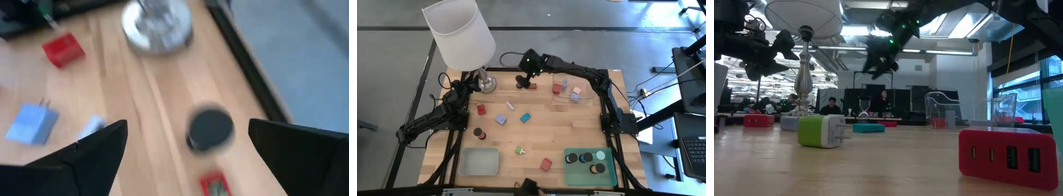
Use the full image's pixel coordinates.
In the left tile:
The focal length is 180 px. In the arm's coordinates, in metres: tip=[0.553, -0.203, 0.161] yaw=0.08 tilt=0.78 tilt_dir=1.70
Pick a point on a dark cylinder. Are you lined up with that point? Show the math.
Dark cylinder: at (210, 129)
Where the gripper would land if lowered vertically: (186, 155)
Gap right in the image: about 0.022 m
Gap up in the image: about 0.014 m
Image right, in the arm's axes = (cos(yaw), sin(yaw)) = (cos(0.08), sin(0.08)) = (0.997, 0.080)
Image up, in the arm's axes = (-sin(yaw), cos(yaw)) = (-0.080, 0.997)
Move = gap right * image right + gap up * image up = 0.022 * (0.997, 0.080) + 0.014 * (-0.080, 0.997) = (0.021, 0.016) m
New position = tip + move = (0.553, -0.203) + (0.021, 0.016) = (0.574, -0.187) m
Length of the move = sqrt(0.021^2 + 0.016^2) = 0.026 m
Lined up (within 0.02 m)? 0.026 >= 0.02, so no
